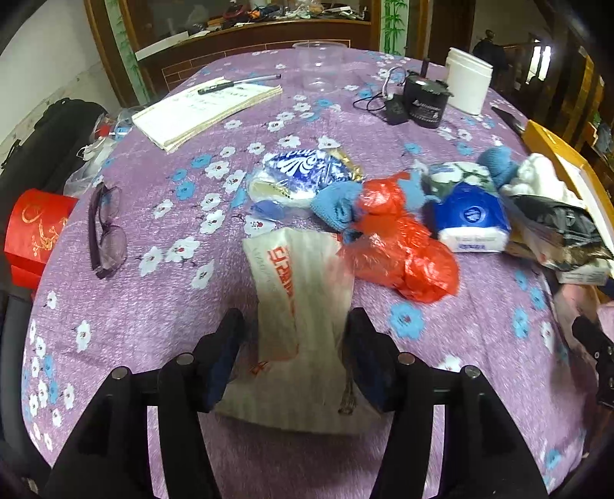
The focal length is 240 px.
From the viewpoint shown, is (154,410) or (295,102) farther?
(295,102)

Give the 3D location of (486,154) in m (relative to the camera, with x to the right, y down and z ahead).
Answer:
(0.167, -0.084, 0.142)

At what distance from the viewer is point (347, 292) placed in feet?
0.38

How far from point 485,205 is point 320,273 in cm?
12.4

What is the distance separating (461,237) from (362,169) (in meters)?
0.10

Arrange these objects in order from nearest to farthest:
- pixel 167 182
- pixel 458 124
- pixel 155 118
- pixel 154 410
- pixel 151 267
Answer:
pixel 154 410
pixel 151 267
pixel 167 182
pixel 458 124
pixel 155 118

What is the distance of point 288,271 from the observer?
11.5cm

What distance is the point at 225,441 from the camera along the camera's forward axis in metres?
0.09

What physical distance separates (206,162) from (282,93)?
17.8 centimetres

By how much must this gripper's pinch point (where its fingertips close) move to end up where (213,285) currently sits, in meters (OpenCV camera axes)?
(-0.049, -0.014, 0.008)

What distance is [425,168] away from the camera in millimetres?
182

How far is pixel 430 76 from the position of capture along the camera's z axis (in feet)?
1.21

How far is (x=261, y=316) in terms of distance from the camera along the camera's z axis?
0.12 meters

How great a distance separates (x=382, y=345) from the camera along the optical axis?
3.25 inches

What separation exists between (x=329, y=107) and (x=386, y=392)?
268mm

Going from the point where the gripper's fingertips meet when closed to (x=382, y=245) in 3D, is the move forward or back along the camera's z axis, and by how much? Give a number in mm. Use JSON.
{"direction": "back", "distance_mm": 24}

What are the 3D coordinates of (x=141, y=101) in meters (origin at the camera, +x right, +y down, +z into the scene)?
(-0.992, -0.969, 1.058)

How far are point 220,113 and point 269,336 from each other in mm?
265

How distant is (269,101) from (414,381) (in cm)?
33.2

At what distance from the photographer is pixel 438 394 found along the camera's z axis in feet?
0.20

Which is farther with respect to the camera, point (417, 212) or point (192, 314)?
point (417, 212)

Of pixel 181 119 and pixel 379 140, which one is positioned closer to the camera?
pixel 379 140

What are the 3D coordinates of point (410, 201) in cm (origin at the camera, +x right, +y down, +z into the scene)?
(6.8, -3.0, 12.6)

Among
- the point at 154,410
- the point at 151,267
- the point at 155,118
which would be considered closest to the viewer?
the point at 154,410

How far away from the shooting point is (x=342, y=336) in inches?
4.31

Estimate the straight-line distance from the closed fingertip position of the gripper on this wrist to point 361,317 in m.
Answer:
0.04

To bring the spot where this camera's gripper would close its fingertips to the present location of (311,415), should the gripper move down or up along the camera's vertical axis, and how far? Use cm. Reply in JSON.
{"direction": "down", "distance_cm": 4.6}
